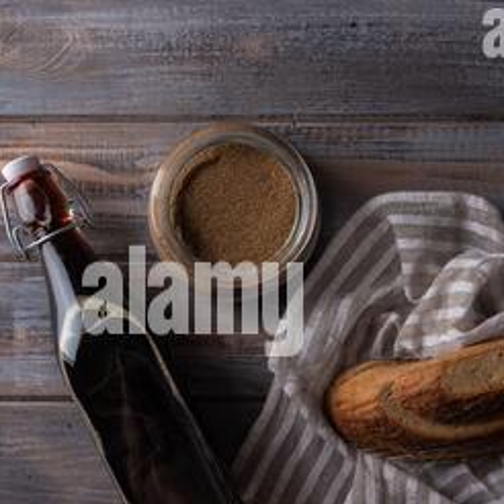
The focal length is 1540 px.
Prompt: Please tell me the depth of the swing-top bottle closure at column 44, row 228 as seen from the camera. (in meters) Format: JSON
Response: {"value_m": 0.905}

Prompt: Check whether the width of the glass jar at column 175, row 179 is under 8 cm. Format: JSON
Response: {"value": false}

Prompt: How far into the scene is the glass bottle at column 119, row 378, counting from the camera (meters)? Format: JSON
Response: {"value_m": 0.919}

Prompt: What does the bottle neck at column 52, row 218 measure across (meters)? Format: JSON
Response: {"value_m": 0.025}

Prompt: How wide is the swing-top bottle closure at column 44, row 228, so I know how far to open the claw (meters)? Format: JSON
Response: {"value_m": 0.051}

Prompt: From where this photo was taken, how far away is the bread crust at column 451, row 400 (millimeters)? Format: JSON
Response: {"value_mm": 889}

